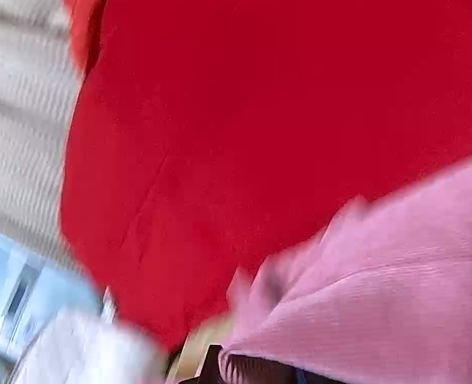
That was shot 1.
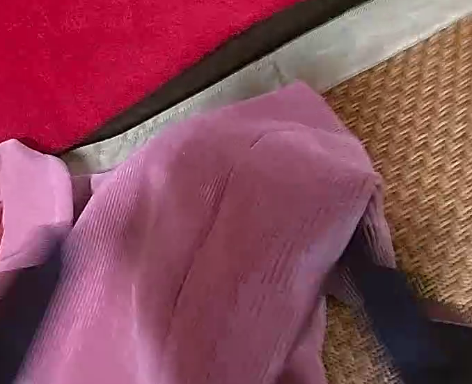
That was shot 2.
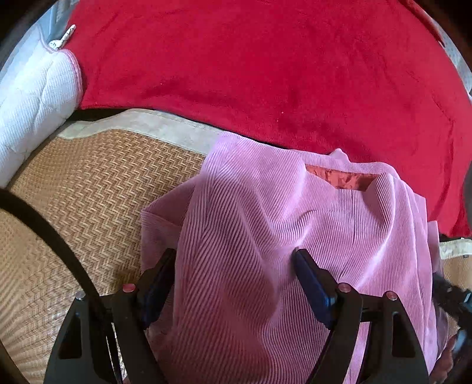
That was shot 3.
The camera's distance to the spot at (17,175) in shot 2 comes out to 272 millimetres.
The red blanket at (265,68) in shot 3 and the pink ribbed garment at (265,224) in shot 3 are 195 millimetres apart.
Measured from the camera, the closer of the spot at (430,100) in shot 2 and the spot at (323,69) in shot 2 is the spot at (430,100) in shot 2.
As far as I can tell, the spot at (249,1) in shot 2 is 240 millimetres from the camera.
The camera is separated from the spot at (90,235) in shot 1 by 748 millimetres.
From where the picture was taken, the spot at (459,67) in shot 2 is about 210 millimetres away.
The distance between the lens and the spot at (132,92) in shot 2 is 273 millimetres.
